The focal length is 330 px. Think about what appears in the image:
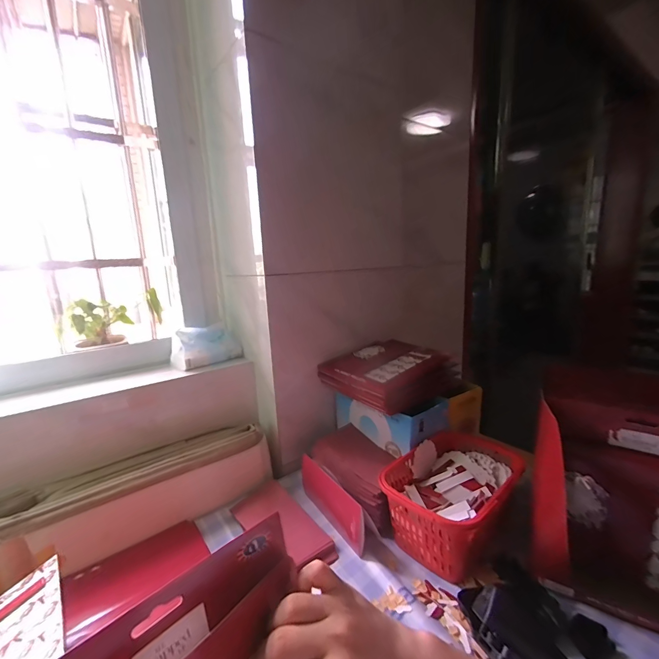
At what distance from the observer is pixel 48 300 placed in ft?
2.779

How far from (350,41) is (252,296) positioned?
1.878 feet

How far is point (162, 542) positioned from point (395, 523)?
37.1 centimetres

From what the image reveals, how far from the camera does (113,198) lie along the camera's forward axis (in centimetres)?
91.3

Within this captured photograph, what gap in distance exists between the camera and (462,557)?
1.383 ft

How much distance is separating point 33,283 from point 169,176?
48.3 cm

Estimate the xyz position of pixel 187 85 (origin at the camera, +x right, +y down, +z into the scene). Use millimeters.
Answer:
(-300, -516, 700)

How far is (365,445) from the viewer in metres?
0.649

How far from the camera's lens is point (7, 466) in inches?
25.00

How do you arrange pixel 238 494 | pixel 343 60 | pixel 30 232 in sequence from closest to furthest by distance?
pixel 238 494 → pixel 343 60 → pixel 30 232

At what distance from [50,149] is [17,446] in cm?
69.5

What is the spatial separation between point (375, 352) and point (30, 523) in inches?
24.18

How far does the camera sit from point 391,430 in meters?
0.612

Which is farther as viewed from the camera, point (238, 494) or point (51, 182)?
point (51, 182)

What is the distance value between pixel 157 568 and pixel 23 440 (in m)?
0.418

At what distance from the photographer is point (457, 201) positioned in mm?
1120

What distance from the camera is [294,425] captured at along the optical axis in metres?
0.692

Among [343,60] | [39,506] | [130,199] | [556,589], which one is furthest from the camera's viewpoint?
[130,199]

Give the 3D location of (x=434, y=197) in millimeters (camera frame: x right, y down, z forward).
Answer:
(374, -469, 1175)

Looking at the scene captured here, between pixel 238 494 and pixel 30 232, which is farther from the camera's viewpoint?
pixel 30 232

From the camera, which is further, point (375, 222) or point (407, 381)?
point (375, 222)

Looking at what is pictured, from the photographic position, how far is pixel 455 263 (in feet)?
3.864

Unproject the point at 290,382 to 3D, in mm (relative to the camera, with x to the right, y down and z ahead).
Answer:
(-80, 108, 679)
